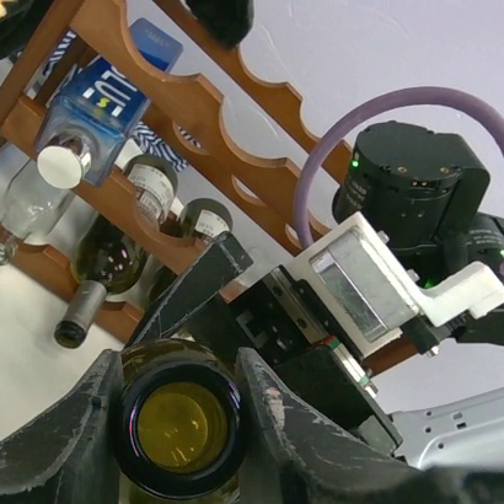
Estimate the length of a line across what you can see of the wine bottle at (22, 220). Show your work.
Actual size: about 4.9 cm
Opposite edges: (0, 199), (39, 235)
Size in pixels = sqrt((39 - 0)^2 + (235 - 199)^2) = 53 px
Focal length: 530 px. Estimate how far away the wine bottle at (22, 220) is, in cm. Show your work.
Depth = focal length * actual size / size in pixels = 530 * 4.9 / 53 = 49.0 cm
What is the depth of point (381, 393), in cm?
88.2
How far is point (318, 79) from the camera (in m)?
0.77
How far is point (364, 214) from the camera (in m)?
0.29
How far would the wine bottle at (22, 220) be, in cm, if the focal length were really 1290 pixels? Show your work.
Depth = focal length * actual size / size in pixels = 1290 * 4.9 / 53 = 119.3 cm
